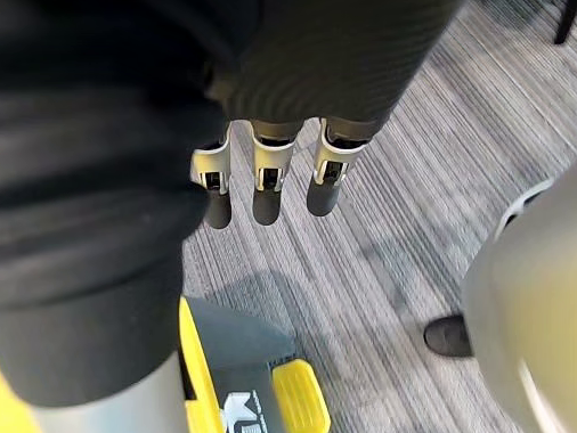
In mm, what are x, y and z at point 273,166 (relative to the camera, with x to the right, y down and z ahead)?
(-7, -21, 147)

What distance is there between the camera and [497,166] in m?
0.591

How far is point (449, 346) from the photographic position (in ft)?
1.738

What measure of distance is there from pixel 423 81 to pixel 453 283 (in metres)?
0.364

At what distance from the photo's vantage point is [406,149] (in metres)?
0.643

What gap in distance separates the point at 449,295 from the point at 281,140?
517mm

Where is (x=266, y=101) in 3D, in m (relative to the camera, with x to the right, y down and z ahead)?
(-0.005, -0.025, 0.075)

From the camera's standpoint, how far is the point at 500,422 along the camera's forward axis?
49.3cm

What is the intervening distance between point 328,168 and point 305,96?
7.7cm

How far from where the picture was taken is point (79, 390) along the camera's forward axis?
0.173 feet

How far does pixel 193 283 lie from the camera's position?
71.2cm

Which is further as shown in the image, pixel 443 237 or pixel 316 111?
pixel 443 237

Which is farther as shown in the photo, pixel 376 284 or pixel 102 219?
pixel 376 284

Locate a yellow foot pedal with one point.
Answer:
(300, 400)

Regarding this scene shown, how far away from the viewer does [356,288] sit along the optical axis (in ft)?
1.977

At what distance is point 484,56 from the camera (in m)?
0.646

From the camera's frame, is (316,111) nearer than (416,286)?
Yes

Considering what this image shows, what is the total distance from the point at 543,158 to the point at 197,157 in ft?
2.021
